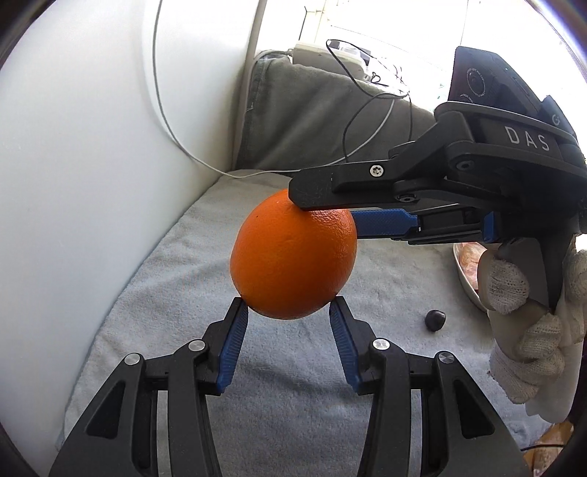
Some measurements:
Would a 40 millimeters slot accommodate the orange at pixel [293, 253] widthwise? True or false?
False.

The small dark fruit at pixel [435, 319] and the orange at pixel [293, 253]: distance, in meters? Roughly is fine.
Roughly 0.20 meters.

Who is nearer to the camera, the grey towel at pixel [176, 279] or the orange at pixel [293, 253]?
Closer: the orange

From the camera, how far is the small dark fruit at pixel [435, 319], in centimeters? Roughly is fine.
That's 20 centimeters.

